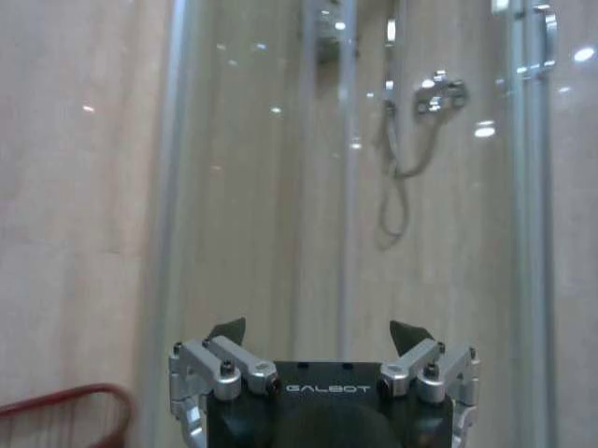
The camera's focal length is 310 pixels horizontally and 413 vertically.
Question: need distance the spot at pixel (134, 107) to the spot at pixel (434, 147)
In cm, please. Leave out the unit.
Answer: 106

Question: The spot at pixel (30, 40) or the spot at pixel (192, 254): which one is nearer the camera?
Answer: spot at pixel (30, 40)

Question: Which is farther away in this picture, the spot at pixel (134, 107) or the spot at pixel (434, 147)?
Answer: spot at pixel (434, 147)

